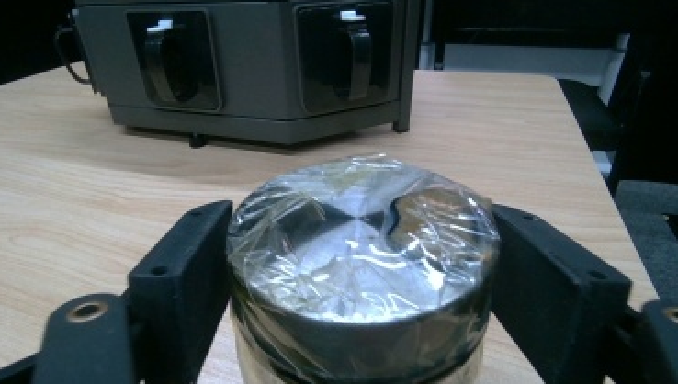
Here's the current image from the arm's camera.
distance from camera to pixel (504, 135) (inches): 13
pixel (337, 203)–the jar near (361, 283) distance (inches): 1
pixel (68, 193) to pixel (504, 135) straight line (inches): 13
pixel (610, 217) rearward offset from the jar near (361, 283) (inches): 6
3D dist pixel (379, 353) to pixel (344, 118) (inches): 10
